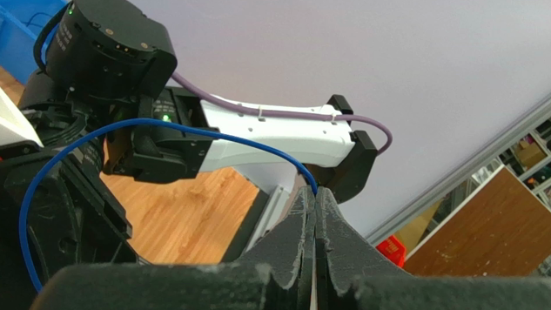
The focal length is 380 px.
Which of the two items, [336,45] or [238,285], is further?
[336,45]

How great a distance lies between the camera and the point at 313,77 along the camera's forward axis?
2.873 ft

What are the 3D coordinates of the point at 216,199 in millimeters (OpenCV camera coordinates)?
(-130, 101, 870)

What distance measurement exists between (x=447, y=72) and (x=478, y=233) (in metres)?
1.95

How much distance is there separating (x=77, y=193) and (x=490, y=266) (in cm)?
274.1

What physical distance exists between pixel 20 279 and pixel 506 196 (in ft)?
8.40

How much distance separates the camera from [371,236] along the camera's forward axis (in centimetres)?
101.3

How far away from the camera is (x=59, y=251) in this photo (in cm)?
21.5

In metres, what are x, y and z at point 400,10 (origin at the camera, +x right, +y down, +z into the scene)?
(0.263, -0.305, 0.757)

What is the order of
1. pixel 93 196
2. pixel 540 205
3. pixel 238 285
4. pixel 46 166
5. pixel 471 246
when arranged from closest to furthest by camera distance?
1. pixel 238 285
2. pixel 46 166
3. pixel 93 196
4. pixel 540 205
5. pixel 471 246

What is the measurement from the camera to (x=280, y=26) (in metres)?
0.85

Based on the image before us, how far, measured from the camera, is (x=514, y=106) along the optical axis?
2.530 feet

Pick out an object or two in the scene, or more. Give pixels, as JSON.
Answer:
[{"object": "blue cable", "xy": [159, 123]}]

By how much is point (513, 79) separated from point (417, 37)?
0.23 metres

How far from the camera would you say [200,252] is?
2.460 feet

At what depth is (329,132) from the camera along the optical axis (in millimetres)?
425

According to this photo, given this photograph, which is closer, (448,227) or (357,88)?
(357,88)

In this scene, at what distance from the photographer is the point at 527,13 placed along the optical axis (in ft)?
2.26
